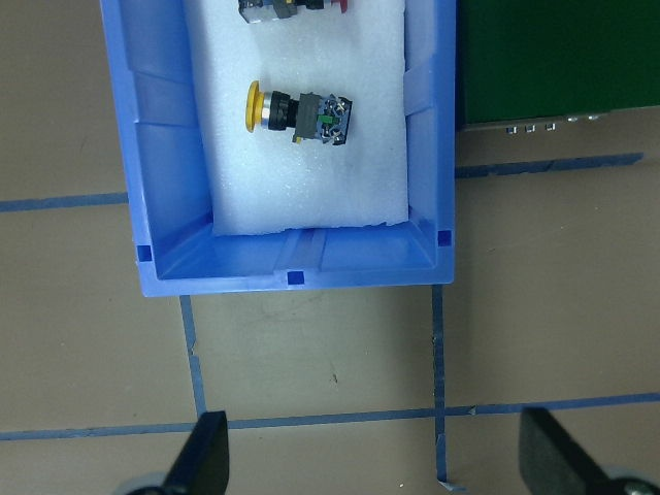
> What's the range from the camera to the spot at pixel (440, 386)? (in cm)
Approx. 47.4 centimeters.
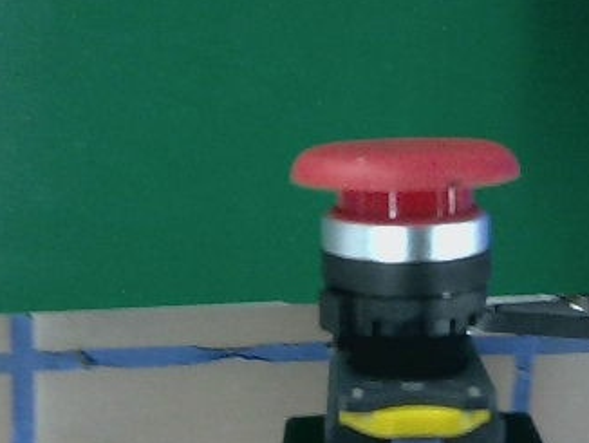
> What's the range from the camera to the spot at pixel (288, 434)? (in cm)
Approx. 15.0 centimeters.
